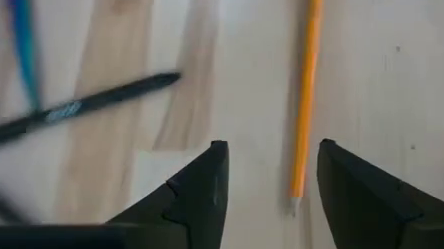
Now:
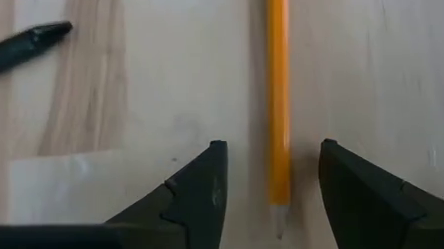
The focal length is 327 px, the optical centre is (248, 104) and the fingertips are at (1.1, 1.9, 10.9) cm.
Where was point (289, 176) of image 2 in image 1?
[303, 177]
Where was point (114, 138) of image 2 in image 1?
[200, 144]
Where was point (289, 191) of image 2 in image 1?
[302, 188]
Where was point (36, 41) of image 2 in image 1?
[158, 82]
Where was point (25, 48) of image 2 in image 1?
[152, 85]
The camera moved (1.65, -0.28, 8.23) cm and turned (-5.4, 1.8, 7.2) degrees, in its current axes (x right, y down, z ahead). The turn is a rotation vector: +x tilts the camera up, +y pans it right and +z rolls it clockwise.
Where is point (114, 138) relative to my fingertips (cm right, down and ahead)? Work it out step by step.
In image 1: (200, 144)
Lens distortion: small
Without the rotation = (200, 144) rotated by (5.4, -1.8, -7.2) degrees = (193, 119)
Shift in x = 193 - 114 = 79 px
Pixels from centre = 193 - 248 = -55 px
Depth = (focal length * move right - pixels from centre * move ahead) / shift = (327 * 1.65 - (-55) * 8.23) / 79 = (539.55 - (-452.65)) / 79 = 992.2 / 79 = 12.6 cm
Right of the camera = (x - centre x) * depth / focal length = (114 - 248) * 12.6 / 327 = -5.2 cm
Down from the camera = (y - centre y) * depth / focal length = (138 - 104) * 12.6 / 327 = 1.3 cm
Offset = (right, down, depth) - fingertips = (-5.2, 1.3, 12.6) - (1.1, 1.9, 10.9) = (-6.3, -0.6, 1.7) cm
Between the fingers? no
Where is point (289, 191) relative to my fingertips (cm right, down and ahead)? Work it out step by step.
In image 1: (302, 188)
Lens distortion: small
Without the rotation = (302, 188) rotated by (5.4, -1.8, -7.2) degrees = (299, 149)
Shift in y = 149 - 191 = -42 px
Pixels from centre = 149 - 104 = 45 px
Depth = (focal length * move down - pixels from centre * move ahead) / shift = (327 * (-0.28) - 45 * 8.23) / (-42) = (-91.56 - 370.35) / (-42) = -461.91 / (-42) = 11.0 cm
Right of the camera = (x - centre x) * depth / focal length = (289 - 248) * 11.0 / 327 = 1.4 cm
Down from the camera = (y - centre y) * depth / focal length = (191 - 104) * 11.0 / 327 = 2.9 cm
Offset = (right, down, depth) - fingertips = (1.4, 2.9, 11.0) - (1.1, 1.9, 10.9) = (0.3, 1.0, 0.1) cm
Between the fingers? maybe
